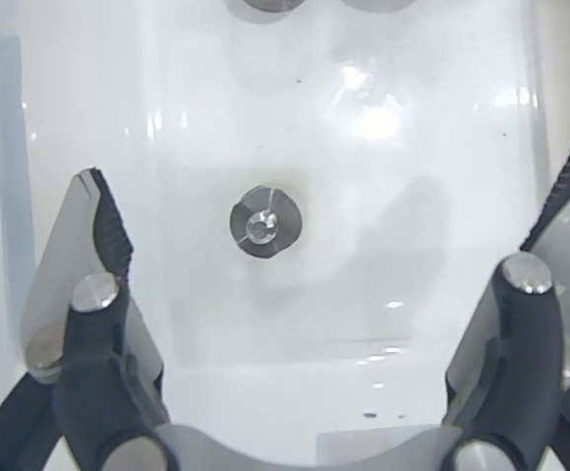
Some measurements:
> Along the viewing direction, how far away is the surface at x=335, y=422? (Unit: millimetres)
221
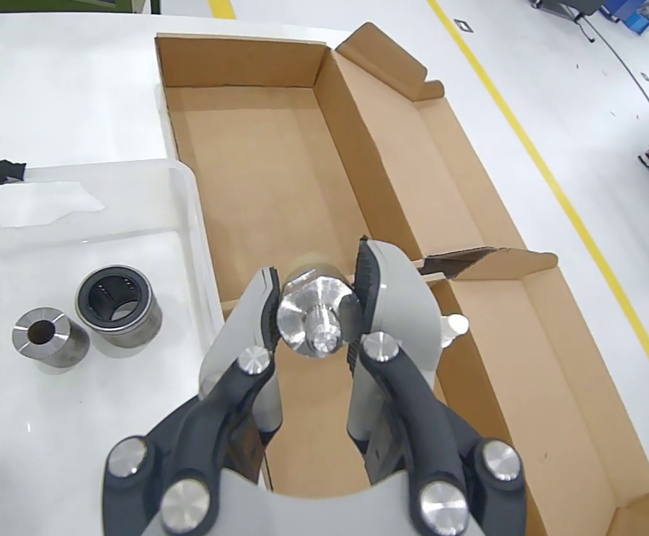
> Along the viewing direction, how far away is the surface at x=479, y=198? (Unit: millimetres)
533
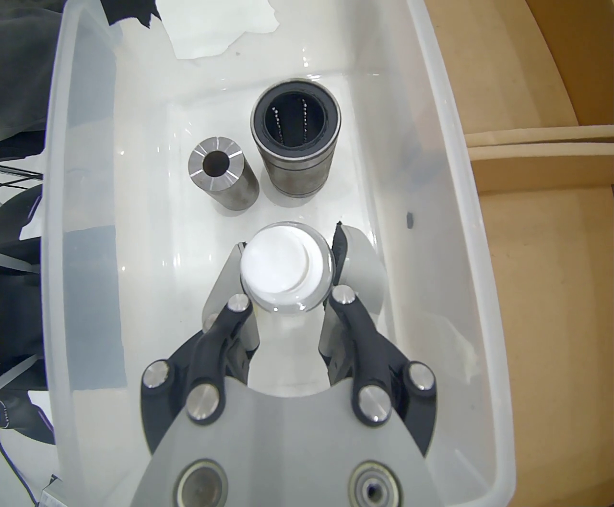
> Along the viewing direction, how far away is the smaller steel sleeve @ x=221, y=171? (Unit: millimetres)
160
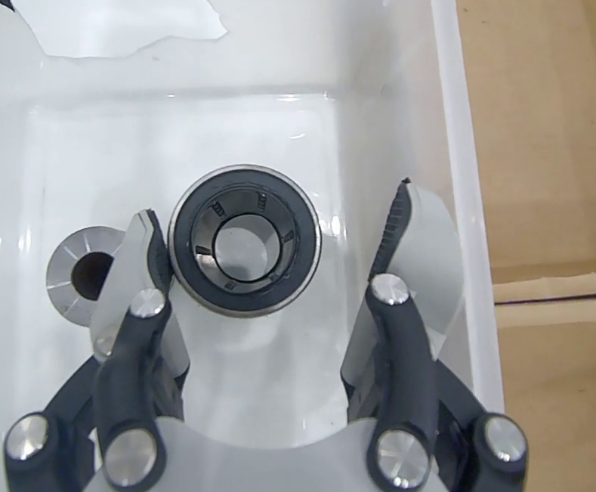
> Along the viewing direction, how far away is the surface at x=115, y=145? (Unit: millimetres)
186
